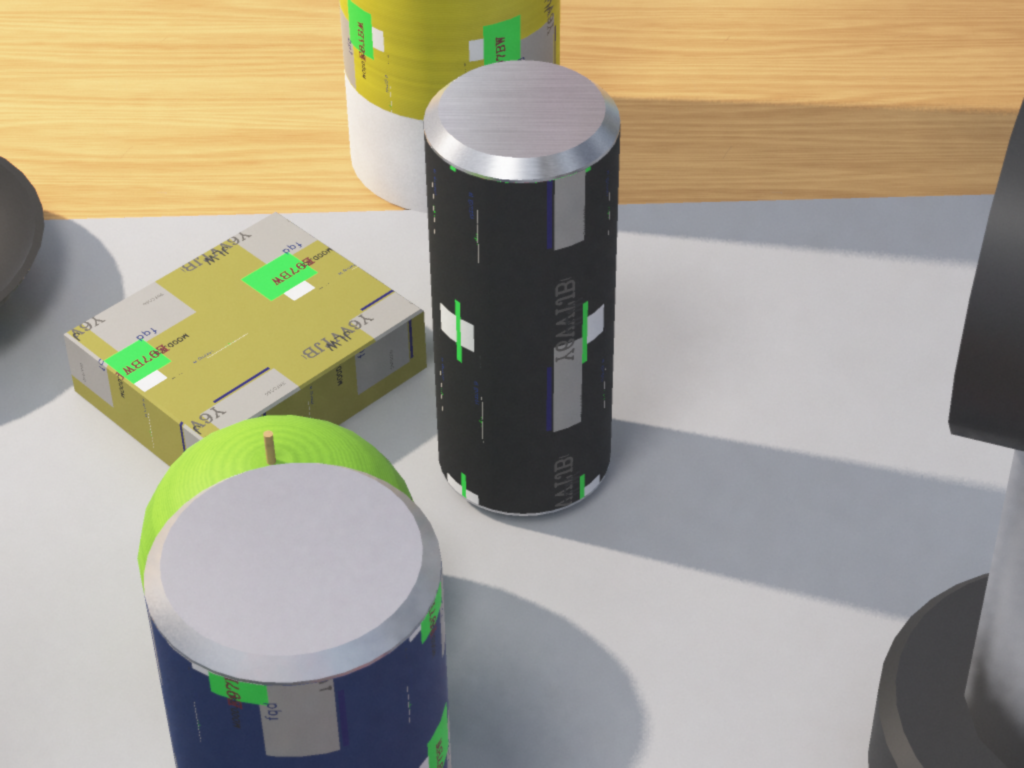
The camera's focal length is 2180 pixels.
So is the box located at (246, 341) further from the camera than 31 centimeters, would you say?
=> yes
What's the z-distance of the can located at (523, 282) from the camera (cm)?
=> 59.2 centimeters
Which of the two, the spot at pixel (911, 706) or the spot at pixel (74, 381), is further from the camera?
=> the spot at pixel (74, 381)
